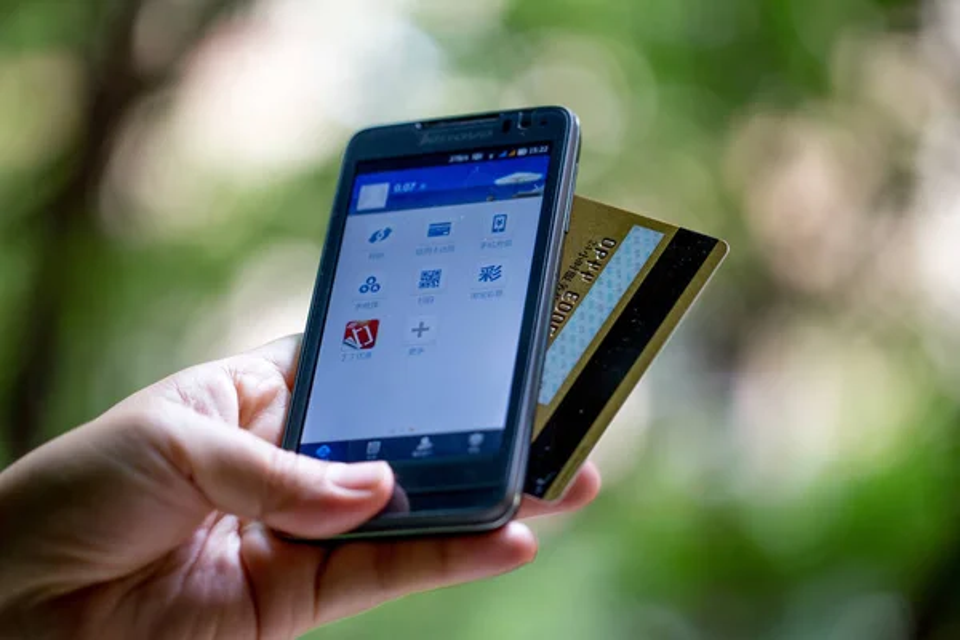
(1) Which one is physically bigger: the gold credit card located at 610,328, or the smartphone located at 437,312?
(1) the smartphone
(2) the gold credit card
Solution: 1
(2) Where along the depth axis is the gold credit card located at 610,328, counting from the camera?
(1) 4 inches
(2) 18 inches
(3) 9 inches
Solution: 2
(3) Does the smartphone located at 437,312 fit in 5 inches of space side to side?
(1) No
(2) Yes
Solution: 2
